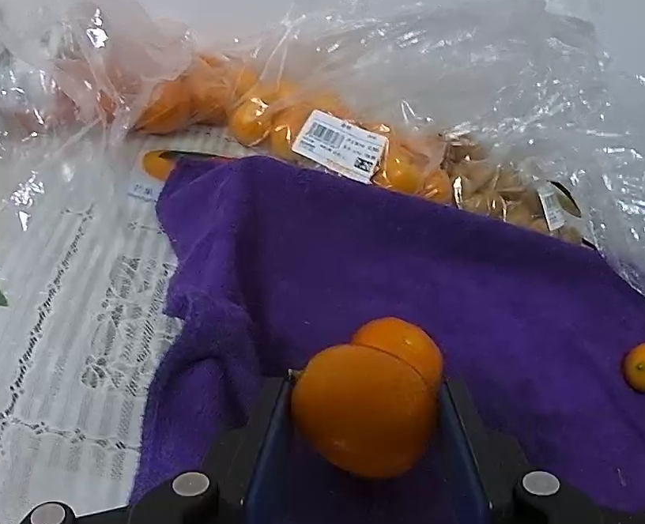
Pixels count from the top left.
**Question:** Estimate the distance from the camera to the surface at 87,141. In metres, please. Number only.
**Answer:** 0.240

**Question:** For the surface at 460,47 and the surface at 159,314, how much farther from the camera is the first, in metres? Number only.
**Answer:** 0.151

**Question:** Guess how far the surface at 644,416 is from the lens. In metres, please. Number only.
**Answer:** 0.239

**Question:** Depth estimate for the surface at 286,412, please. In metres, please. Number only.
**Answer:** 0.113

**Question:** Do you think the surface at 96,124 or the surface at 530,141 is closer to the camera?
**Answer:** surface at 96,124

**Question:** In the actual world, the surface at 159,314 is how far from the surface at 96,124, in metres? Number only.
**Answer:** 0.121

